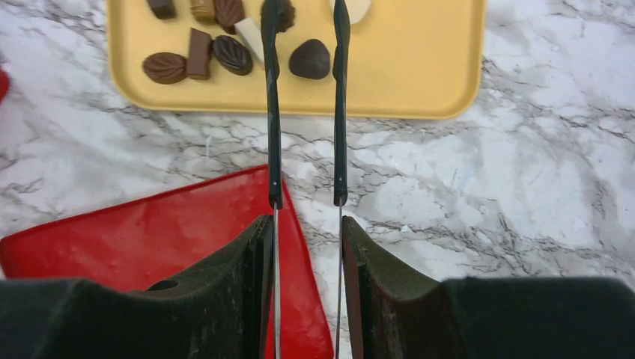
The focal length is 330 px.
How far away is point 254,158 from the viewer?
0.940ft

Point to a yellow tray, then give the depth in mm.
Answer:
(404, 67), 284 mm

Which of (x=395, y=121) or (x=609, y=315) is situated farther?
(x=395, y=121)

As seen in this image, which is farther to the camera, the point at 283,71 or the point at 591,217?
the point at 591,217

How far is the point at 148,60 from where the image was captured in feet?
0.830

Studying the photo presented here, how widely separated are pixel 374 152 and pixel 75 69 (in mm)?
261

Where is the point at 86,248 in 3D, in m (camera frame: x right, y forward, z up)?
(-0.204, 0.281, -0.059)

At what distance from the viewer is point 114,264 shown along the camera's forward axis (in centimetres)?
28.5

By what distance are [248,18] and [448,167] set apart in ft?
0.706

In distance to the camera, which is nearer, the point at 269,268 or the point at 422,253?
the point at 269,268

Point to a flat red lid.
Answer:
(150, 240)

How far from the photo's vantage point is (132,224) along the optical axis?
0.927 feet

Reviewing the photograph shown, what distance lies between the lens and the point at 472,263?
0.316 meters

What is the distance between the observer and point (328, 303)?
308 mm

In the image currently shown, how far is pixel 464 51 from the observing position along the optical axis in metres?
0.285

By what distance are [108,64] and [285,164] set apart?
168 millimetres

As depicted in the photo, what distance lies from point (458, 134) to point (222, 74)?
0.713ft

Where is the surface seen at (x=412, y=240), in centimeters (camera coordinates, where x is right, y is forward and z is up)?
(8.8, 30.8, -5.6)

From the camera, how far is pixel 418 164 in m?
0.299
